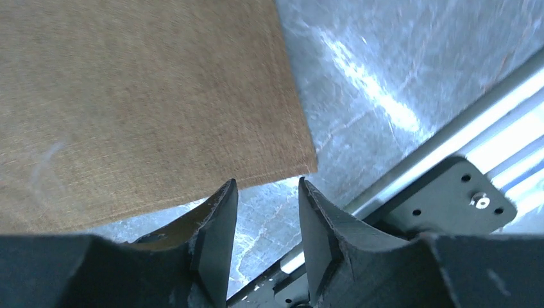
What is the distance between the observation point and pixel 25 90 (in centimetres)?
19.2

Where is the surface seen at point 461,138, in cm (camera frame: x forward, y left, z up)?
(18.7, -13.0, 1.1)

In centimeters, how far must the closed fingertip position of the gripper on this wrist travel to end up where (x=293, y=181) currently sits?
6.4

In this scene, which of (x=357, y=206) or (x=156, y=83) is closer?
(x=156, y=83)

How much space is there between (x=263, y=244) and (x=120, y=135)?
144 mm

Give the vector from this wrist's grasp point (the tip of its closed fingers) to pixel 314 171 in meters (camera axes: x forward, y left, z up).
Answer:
(0.054, -0.034, 0.005)

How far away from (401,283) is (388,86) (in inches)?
6.27

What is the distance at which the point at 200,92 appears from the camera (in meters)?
0.185

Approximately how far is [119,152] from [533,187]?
30.3 cm

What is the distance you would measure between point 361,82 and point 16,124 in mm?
249

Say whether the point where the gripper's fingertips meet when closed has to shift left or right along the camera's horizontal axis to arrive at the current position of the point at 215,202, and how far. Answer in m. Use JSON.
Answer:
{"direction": "left", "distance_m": 0.020}

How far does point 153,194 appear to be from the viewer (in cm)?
22.4

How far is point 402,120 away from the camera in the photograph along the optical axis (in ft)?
0.605

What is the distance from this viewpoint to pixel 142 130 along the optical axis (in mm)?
200

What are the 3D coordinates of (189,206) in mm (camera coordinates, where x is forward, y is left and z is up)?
(228, 67, -43)

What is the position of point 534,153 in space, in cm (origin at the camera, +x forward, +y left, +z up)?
(18.8, -18.0, 0.1)

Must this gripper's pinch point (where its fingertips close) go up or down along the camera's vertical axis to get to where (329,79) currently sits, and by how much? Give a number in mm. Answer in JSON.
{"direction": "up", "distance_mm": 64}

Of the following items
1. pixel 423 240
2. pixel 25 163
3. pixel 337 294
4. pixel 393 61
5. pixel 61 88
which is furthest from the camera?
pixel 25 163

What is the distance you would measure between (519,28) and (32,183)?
0.357 meters

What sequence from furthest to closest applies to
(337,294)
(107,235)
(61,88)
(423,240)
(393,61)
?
(107,235), (61,88), (393,61), (337,294), (423,240)

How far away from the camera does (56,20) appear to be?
0.171m

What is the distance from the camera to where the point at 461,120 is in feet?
0.597

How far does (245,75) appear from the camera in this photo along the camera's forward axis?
0.585 feet

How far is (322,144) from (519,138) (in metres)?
0.131

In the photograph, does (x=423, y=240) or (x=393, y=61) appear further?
(x=393, y=61)

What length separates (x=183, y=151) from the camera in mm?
203

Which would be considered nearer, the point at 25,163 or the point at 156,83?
the point at 156,83
